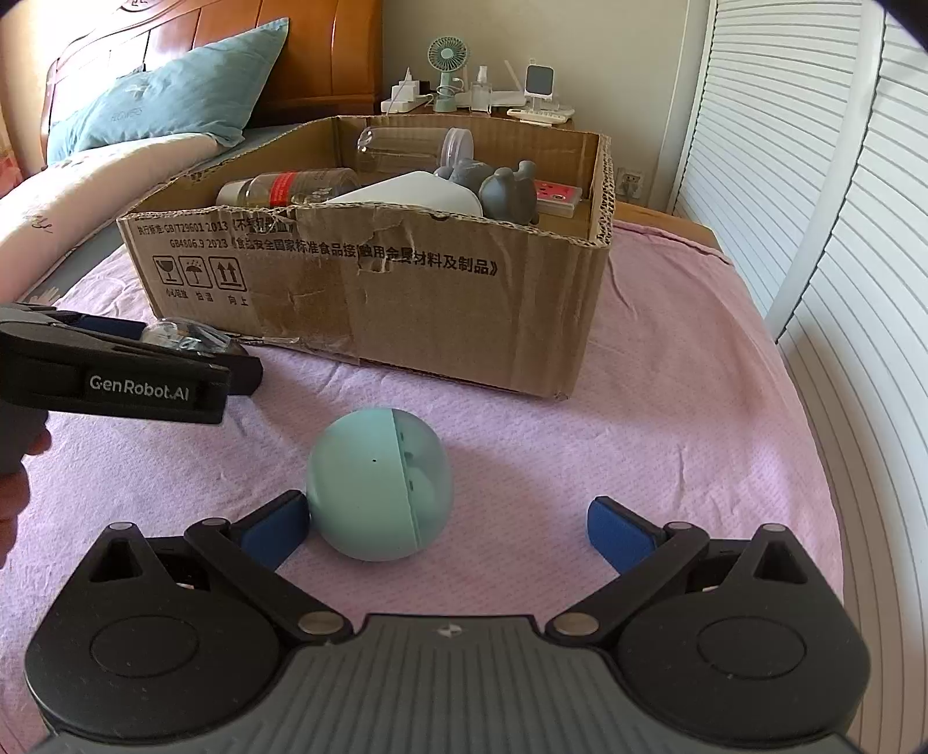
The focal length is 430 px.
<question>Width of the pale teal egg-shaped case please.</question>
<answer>4.4 centimeters</answer>
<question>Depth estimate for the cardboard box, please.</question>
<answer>15.5 centimeters</answer>
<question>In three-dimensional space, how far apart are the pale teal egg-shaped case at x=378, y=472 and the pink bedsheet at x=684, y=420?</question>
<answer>14.5 centimeters</answer>
